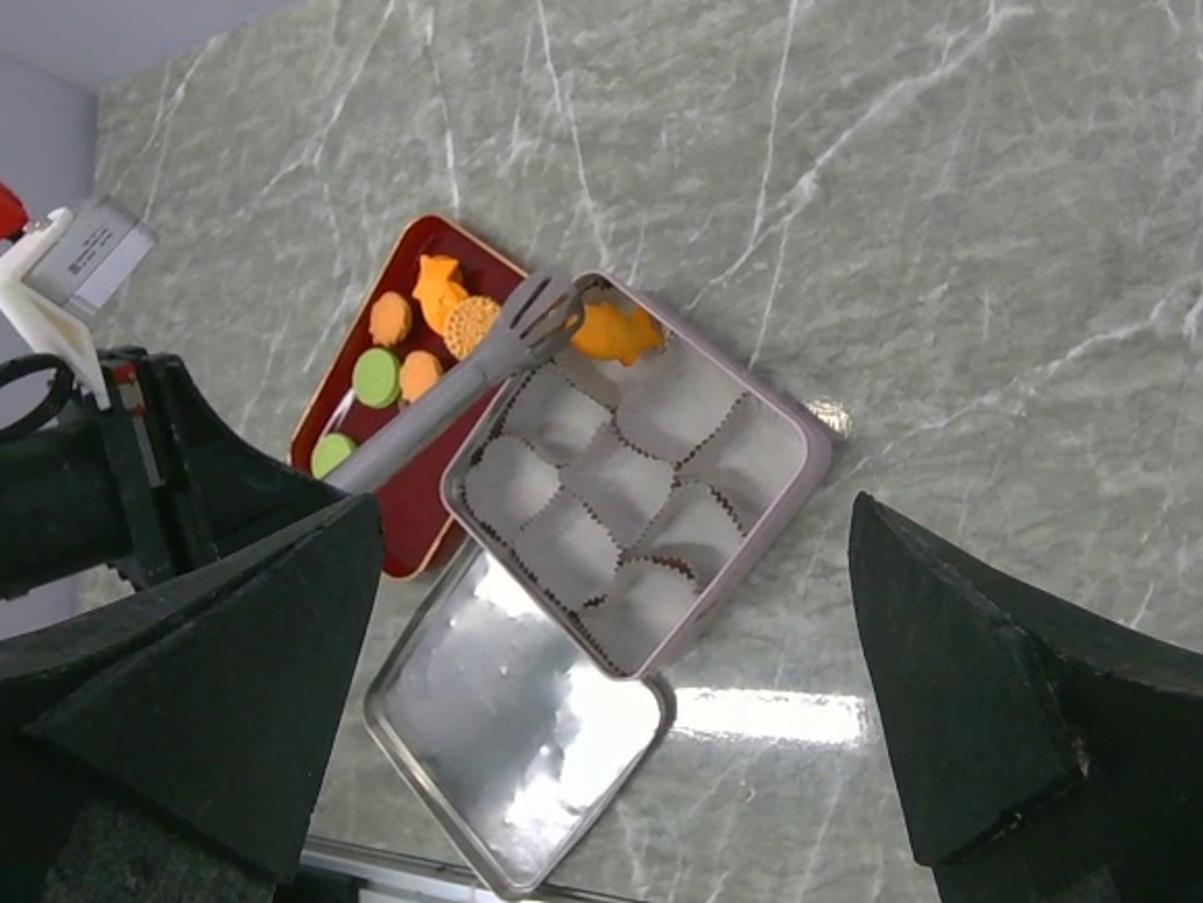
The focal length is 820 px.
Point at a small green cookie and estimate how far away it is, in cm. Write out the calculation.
Position in the image: (377, 390)
Edge pixels: (375, 348), (375, 406)
Size in pixels = 406 − 348 = 58 px
True size ≈ 4.4 cm
Distance = focal length × true size / size in pixels = 820 × 4.4 / 58 = 62.2 cm
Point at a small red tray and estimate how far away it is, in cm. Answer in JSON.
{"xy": [423, 533], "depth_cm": 59.4}
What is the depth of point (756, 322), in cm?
49.9
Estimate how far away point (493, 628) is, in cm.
56.4
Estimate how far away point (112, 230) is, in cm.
29.0
